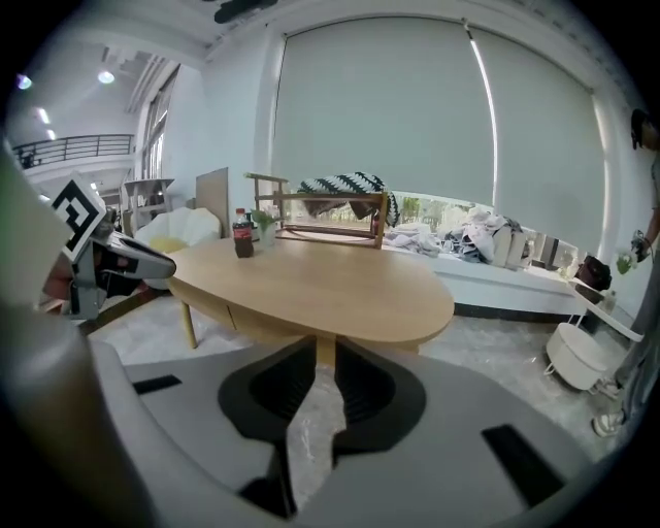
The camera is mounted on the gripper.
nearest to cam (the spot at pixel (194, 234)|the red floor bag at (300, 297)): red floor bag not found
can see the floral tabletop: no
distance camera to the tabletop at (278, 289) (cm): 32.3
